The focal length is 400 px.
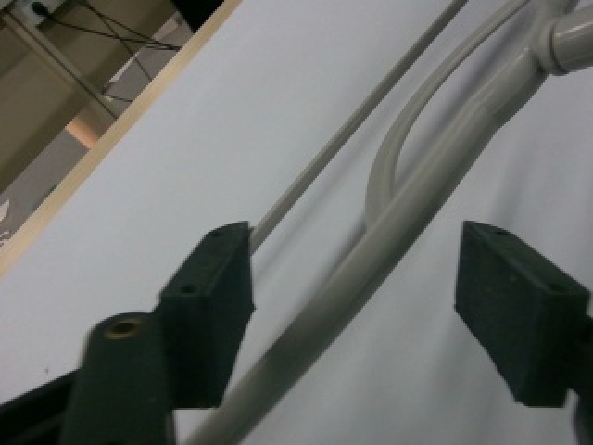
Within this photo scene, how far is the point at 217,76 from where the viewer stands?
0.39 meters

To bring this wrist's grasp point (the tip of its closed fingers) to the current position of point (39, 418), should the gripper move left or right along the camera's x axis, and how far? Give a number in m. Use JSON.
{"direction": "left", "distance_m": 0.060}

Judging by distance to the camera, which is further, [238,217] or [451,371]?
[238,217]

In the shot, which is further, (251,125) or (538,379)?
(251,125)

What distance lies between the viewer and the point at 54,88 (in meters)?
1.46

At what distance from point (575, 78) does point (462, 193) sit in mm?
91

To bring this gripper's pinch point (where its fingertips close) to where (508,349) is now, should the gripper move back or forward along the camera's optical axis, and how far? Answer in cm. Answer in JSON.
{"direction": "back", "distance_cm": 3.6}

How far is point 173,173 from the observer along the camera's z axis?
0.33 m

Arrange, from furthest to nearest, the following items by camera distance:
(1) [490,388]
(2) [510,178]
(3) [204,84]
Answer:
(3) [204,84], (2) [510,178], (1) [490,388]

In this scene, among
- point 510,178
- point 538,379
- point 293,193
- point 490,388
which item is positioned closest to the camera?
point 538,379

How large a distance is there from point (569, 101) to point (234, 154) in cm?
21.7

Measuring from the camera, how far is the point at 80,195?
14.99 inches

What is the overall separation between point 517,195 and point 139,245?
0.801ft

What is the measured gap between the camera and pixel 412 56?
0.884 feet

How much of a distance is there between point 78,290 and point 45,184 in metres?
2.10

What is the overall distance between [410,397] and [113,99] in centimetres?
173.6

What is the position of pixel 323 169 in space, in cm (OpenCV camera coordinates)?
(1.7, -3.3, 25.1)

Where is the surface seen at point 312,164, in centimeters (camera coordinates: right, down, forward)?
(1.0, -3.6, 24.9)

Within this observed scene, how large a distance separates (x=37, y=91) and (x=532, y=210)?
1656 mm

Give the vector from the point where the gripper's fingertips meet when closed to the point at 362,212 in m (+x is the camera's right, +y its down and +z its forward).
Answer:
(0.019, -0.013, 0.106)

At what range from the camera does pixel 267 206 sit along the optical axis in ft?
0.84

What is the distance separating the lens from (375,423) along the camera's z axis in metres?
0.15

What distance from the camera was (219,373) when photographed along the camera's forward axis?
0.08m

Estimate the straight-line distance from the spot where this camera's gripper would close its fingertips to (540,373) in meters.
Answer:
0.05

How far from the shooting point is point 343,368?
0.17 meters

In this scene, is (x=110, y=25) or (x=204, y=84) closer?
(x=204, y=84)

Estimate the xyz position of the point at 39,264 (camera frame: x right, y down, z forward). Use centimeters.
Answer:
(-20.9, 3.4, 34.2)
